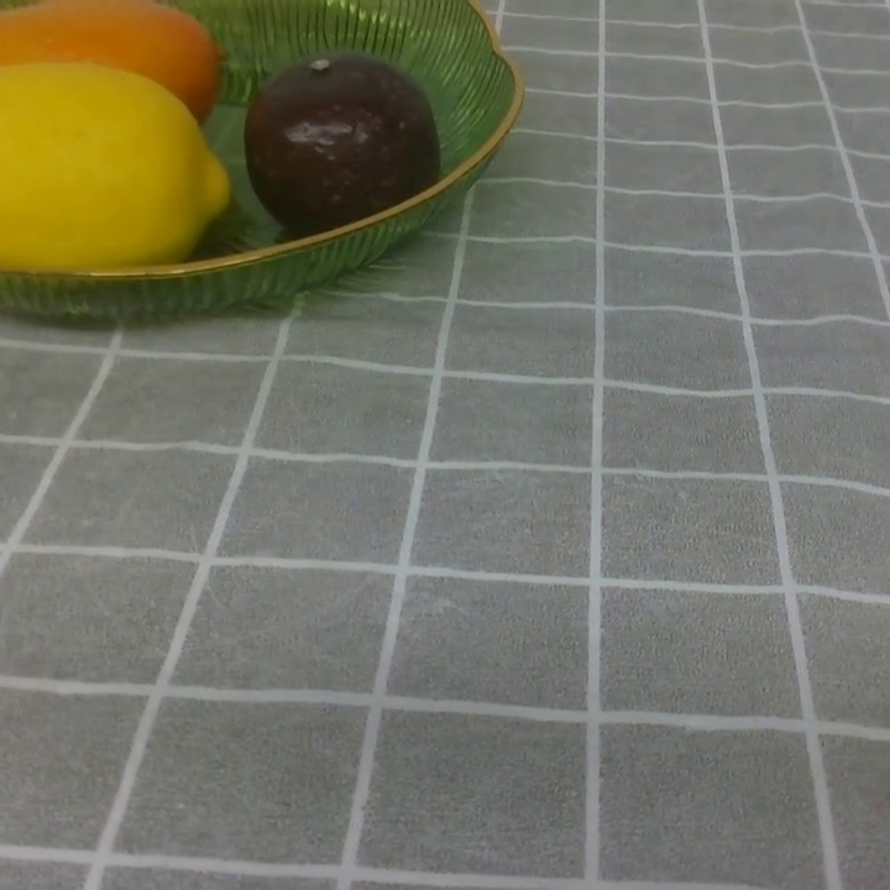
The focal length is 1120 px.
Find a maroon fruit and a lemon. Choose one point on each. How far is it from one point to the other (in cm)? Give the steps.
Maroon fruit: pixel (343, 134), depth ≈ 35.2 cm
Lemon: pixel (62, 174), depth ≈ 31.8 cm
Gap in the image plane ≈ 7.6 cm
Depth gap = 35.2 - 31.8 = 3.4 cm
Straight-line distance = sqrt(gap in the image plane^2 + depth gap^2) = sqrt(7.6^2 + 3.4^2) = 8.3 cm
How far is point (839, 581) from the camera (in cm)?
28.9
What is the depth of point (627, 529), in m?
0.299
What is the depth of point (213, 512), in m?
0.297
